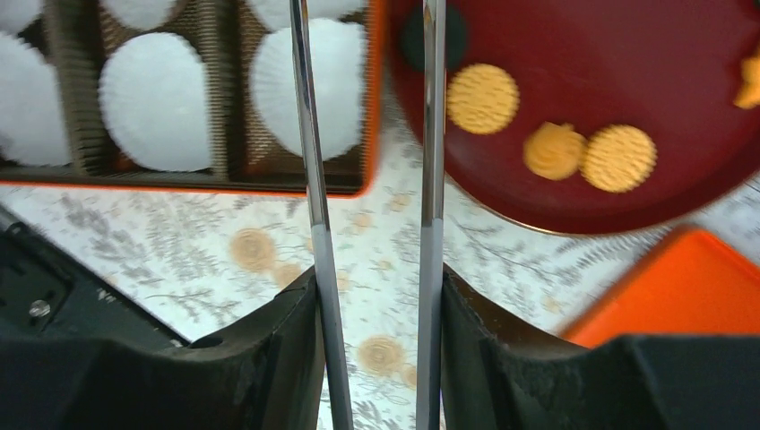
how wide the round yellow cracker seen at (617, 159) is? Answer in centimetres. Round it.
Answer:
5 cm
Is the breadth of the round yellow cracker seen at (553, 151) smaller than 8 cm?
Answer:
yes
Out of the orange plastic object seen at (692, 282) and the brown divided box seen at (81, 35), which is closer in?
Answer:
the brown divided box
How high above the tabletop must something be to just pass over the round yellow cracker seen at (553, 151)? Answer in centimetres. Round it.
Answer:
2 cm
